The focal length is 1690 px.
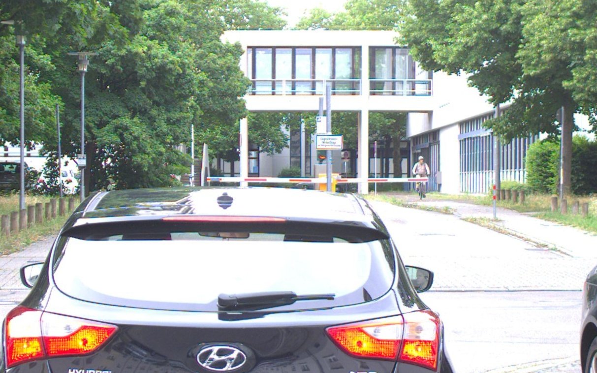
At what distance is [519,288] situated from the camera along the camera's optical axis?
23601 mm

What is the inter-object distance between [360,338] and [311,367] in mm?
192

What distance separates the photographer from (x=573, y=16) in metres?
43.2

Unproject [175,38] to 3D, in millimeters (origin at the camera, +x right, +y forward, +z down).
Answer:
(-4286, 58723, -5129)

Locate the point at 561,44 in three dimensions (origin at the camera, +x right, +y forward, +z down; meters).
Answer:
(6.89, 44.38, -3.69)

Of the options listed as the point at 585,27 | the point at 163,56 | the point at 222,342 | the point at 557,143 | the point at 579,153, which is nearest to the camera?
the point at 222,342

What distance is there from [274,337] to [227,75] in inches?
2325

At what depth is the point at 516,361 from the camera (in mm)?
14390

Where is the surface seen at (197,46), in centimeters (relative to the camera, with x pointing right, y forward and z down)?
(-349, 5828, -481)

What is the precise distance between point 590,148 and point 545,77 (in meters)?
5.27

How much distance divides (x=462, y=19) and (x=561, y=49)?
21.3 feet

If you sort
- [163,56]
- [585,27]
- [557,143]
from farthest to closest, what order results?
[557,143], [163,56], [585,27]

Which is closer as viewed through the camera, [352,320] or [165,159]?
[352,320]

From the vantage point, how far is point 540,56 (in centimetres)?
4567

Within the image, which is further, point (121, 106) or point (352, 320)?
point (121, 106)

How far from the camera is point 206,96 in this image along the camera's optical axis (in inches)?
2384

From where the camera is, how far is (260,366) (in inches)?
220

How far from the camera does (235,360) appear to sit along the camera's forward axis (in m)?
5.60

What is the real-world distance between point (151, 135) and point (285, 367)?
50669 millimetres

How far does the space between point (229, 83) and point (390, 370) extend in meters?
58.6

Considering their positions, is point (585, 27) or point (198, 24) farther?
point (198, 24)

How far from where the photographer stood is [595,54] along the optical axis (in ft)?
141

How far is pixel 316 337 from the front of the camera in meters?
5.56
